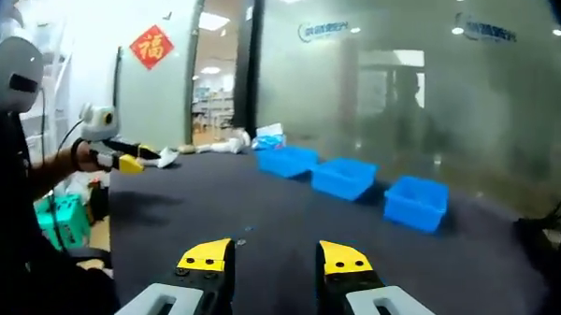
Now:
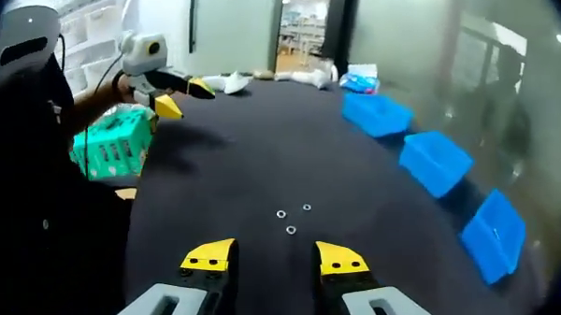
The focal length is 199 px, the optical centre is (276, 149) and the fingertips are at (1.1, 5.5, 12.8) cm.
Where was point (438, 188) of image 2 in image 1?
[352, 193]
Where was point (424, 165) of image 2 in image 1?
[335, 182]
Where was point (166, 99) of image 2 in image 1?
[128, 158]
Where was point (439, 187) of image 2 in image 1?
[353, 192]
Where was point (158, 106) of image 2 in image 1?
[122, 164]
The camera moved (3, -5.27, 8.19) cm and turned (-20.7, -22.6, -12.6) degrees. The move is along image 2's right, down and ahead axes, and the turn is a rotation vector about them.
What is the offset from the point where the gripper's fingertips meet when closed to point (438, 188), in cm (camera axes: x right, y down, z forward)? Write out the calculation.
Same point in image 1: (352, 193)
Lens distortion: too large to triangulate
Depth ≈ 23.4 cm
Right of the camera ≈ 26.0 cm
Down from the camera ≈ 6.2 cm
Offset = (right, down, depth) - fingertips = (26.0, 6.2, 23.4) - (1.1, 5.5, 12.8) = (24.9, 0.7, 10.6) cm
If I closed now, would that point be between the fingertips? no
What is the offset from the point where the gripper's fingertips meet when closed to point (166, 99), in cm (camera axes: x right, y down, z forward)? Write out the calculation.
Same point in image 1: (128, 158)
Lens distortion: too large to triangulate
Depth ≈ 24.9 cm
Right of the camera ≈ -15.9 cm
Down from the camera ≈ -7.3 cm
Offset = (right, down, depth) - fingertips = (-15.9, -7.3, 24.9) - (1.1, 5.5, 12.8) = (-17.0, -12.8, 12.1) cm
If I closed now, would that point be between the fingertips? no
